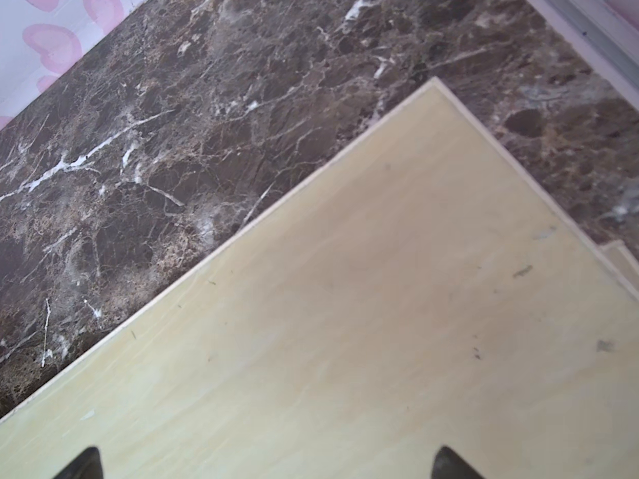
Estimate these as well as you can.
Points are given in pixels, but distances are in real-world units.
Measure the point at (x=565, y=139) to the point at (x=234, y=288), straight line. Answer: The distance is about 19.4 centimeters.
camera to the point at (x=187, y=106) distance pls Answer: The camera is 28.2 centimeters from the point at (x=187, y=106).
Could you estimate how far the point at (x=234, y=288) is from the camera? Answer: About 21.8 centimeters.
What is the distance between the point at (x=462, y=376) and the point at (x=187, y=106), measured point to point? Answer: About 26.8 centimeters apart.
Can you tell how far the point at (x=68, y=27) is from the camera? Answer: It's about 35.6 centimeters away.
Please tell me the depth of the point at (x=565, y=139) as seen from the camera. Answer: 19.4 centimeters, roughly.
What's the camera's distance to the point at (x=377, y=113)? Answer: Estimated at 22.8 centimeters.
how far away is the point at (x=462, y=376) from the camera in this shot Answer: Looks like 17.5 centimeters.
